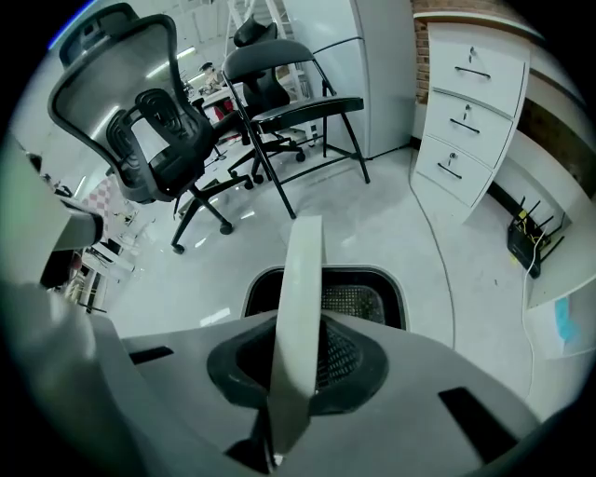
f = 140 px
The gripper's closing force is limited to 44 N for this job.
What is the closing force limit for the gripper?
44 N
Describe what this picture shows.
A wide-angle view of a room with a shiny pale floor, showing a mesh office chair, a folding chair, a white drawer cabinet and part of a gripper over a black basket-like container.
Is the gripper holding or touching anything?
It seems to have a long, pale, flat-sided object at its jaws, though it is not clear whether that is part of the gripper itself.
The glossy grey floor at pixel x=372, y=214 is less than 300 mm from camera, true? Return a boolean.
false
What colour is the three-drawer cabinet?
White
